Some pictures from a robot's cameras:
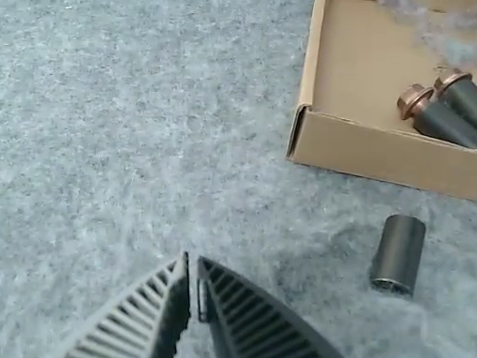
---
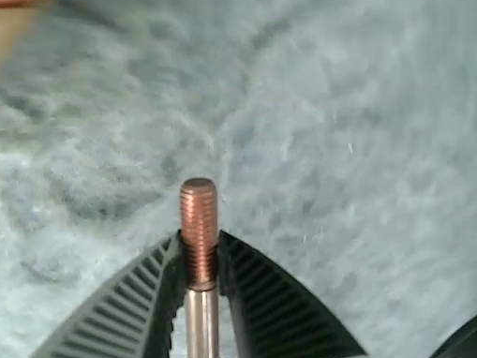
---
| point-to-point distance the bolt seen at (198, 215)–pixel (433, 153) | 0.107 m |
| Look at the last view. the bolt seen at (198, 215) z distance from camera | 0.117 m |
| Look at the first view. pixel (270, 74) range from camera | 0.248 m |
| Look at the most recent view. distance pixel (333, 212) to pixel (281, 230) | 0.024 m |
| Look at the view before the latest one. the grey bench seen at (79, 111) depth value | 0.225 m |
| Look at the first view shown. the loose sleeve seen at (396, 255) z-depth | 0.176 m |
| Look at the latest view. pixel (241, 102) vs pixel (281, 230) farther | pixel (281, 230) |
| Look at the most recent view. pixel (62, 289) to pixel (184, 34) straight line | 0.138 m |
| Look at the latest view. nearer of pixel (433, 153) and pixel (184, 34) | pixel (184, 34) |
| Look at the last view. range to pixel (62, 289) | 0.204 m |
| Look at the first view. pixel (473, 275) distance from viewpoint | 0.185 m |
